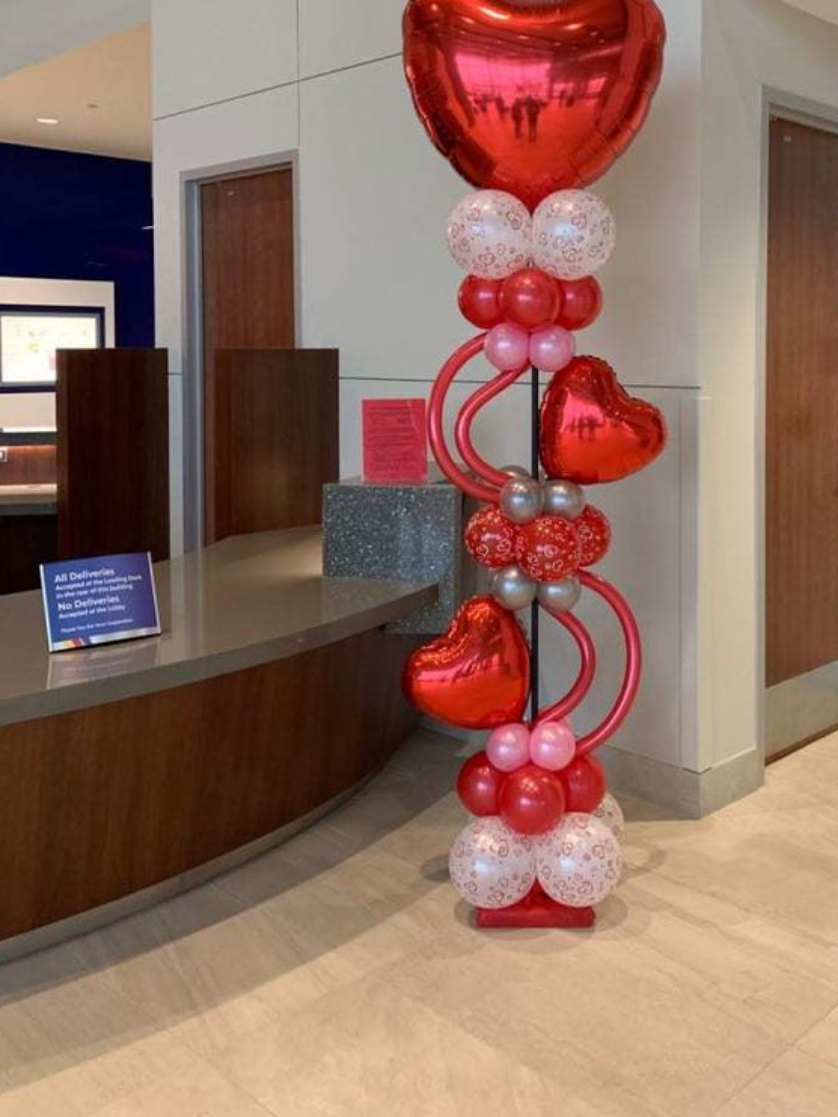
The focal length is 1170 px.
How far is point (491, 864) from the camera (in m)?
2.74
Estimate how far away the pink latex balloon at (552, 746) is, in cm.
275.6
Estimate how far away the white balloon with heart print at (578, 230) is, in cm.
271.9
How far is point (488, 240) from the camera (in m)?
2.73
